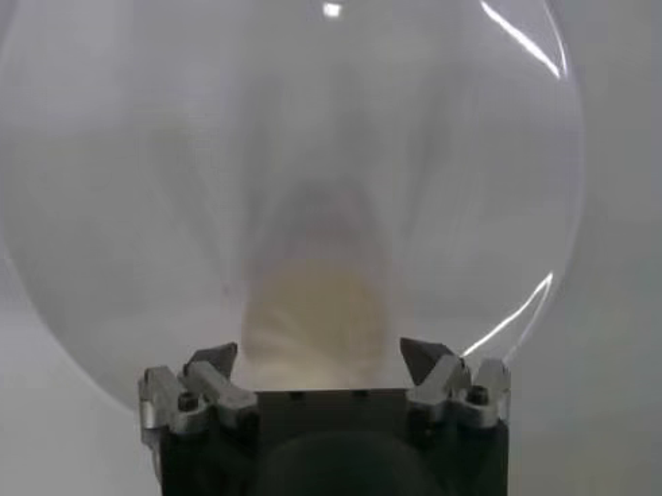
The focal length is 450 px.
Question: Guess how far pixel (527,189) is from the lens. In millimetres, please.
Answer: 278 mm

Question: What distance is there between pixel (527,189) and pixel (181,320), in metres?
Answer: 0.221 m

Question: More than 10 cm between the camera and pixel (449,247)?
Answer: yes

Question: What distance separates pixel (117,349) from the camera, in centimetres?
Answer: 23.2 cm

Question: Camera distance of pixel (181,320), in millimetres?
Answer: 246 mm

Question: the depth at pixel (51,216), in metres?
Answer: 0.217 m

